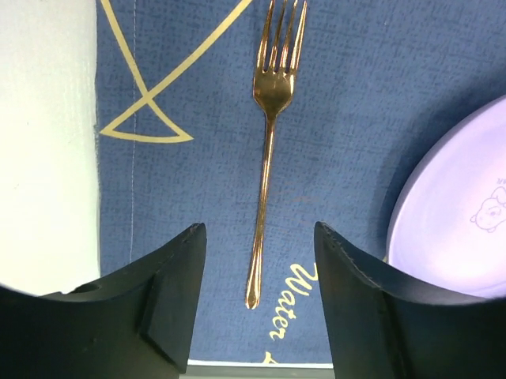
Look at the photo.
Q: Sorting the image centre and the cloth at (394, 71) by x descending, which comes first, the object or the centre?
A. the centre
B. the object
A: B
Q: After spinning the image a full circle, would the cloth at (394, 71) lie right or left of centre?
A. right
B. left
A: A
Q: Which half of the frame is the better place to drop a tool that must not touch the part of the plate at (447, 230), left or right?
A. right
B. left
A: B
